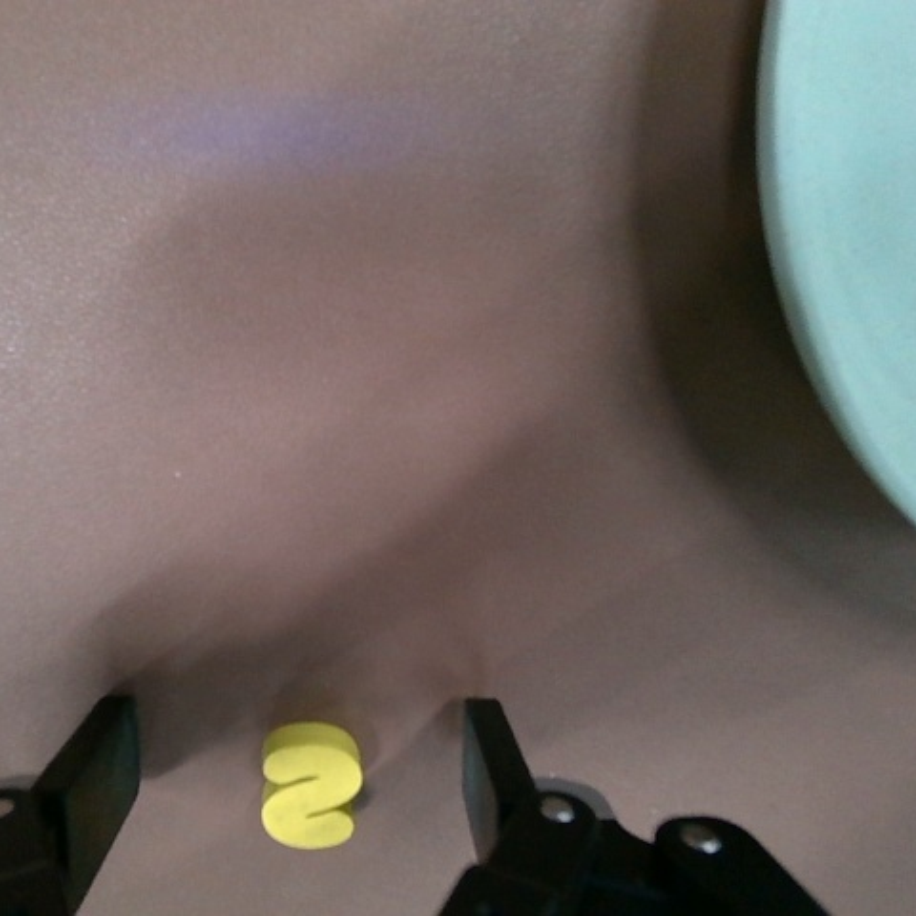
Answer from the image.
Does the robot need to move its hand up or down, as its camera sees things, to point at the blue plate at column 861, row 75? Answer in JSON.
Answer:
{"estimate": "up"}
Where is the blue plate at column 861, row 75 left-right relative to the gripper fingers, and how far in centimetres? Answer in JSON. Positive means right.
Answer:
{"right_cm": 9.6}
